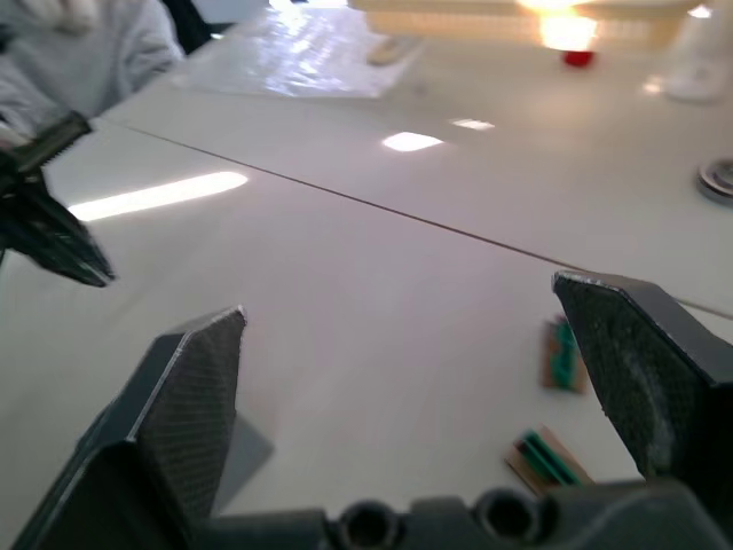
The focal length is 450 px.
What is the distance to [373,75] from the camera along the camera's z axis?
22.54 inches

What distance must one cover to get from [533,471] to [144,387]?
22.4 cm

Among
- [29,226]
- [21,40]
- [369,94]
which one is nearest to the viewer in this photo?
[29,226]

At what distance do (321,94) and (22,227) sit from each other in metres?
0.414

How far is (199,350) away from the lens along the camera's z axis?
8.0cm

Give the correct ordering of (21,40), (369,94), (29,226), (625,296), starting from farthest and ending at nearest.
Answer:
(21,40)
(369,94)
(29,226)
(625,296)

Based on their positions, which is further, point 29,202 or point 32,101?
point 32,101

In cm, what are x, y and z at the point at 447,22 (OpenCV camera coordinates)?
(8.7, -27.2, 48.3)

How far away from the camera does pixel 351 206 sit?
1.371 ft

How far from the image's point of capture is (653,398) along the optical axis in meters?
0.068

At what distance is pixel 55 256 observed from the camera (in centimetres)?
22.5

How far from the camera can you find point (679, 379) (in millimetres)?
62

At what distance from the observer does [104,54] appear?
2.918ft

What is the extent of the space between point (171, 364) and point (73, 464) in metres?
0.018

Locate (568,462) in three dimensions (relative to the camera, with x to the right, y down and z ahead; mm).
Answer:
(107, 100, 235)

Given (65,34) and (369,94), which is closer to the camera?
(369,94)

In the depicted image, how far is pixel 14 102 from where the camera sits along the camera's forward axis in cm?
83.1

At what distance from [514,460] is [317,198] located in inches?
11.39

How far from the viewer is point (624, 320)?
0.075 m

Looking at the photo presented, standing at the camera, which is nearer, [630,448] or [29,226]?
[630,448]

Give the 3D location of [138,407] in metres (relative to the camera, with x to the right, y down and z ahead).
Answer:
(-0.033, 0.019, 0.063)

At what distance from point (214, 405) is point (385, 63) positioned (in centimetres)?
58.9

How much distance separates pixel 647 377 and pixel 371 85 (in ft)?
1.805
